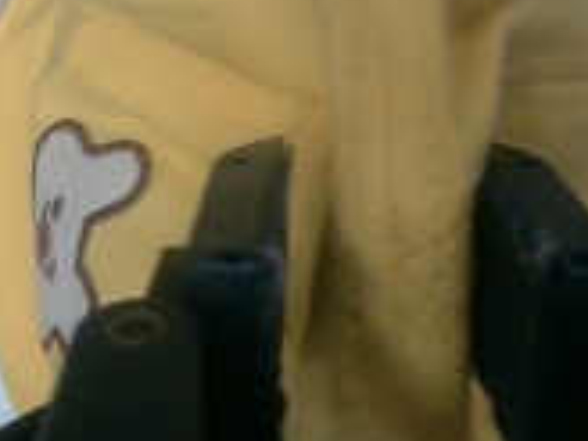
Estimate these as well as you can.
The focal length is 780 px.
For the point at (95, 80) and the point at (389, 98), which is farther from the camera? I think the point at (95, 80).
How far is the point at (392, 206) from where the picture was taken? Around 8.6 cm.
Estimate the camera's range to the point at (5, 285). That's 20.9 cm.
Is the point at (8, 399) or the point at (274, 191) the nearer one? The point at (274, 191) is nearer.
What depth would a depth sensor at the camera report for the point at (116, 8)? 13.0 cm, roughly.
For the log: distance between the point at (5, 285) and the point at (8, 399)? Around 3.3 cm, point to point.
